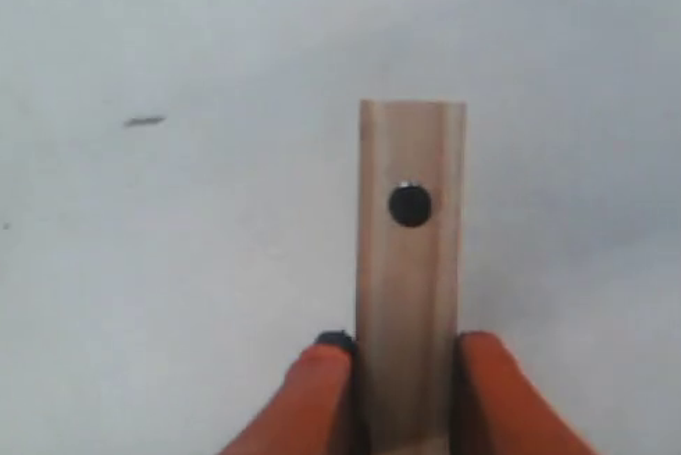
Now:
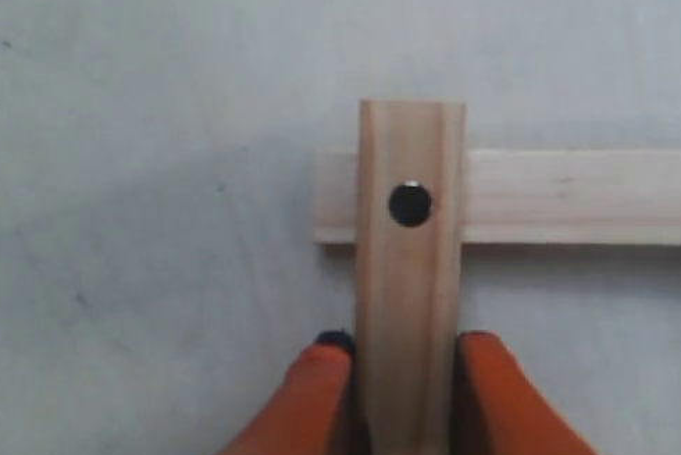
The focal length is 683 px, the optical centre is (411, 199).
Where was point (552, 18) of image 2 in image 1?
out of view
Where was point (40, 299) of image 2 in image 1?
[519, 200]
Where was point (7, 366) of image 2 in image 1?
[491, 251]
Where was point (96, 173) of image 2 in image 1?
[568, 100]
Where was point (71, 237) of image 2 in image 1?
[545, 151]
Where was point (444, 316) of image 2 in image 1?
moved
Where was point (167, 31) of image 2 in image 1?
out of view
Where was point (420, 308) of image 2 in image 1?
moved
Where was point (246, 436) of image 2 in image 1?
on the gripper
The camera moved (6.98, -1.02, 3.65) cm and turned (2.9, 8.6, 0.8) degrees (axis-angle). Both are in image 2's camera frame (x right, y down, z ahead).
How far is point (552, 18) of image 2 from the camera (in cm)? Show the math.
In image 1: out of view, so can't triangulate
Depth ≈ 13.3 cm
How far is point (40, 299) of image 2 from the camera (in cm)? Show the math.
In image 1: (519, 200)
Lens distortion: small
Corrected for the turn = (519, 200) rotated by (-2.9, -8.6, -0.8) degrees = (416, 234)
Disparity in x = 416 - 40 = 376 px
Pixels from centre = 416 - 411 = 5 px
Depth = (focal length * move right - pixels from centre * move ahead) / disparity = (683 * 6.98 - 5 * 3.65) / 376 = (4767.34 - 18.25) / 376 = 4749.09 / 376 = 12.6 cm
